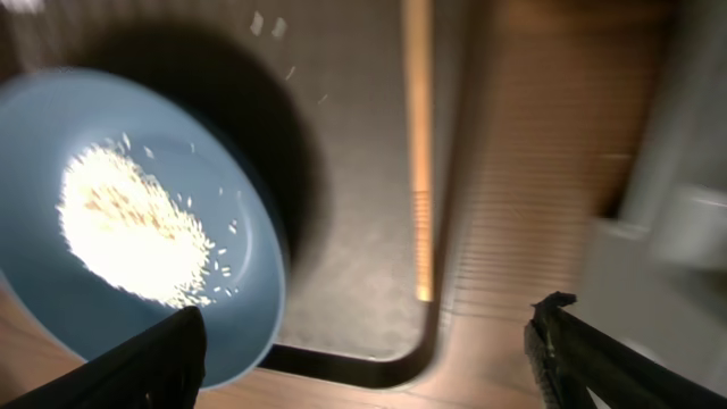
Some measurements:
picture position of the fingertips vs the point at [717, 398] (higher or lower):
Higher.
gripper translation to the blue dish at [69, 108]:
Left: 16.5 centimetres, up: 3.4 centimetres and forward: 13.7 centimetres.
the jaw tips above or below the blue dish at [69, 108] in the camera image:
Below.
